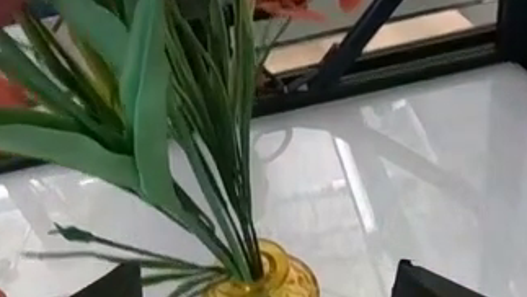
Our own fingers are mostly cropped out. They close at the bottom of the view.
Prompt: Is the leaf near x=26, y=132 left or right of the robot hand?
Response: left

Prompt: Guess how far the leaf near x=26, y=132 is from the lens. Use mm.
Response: about 161 mm

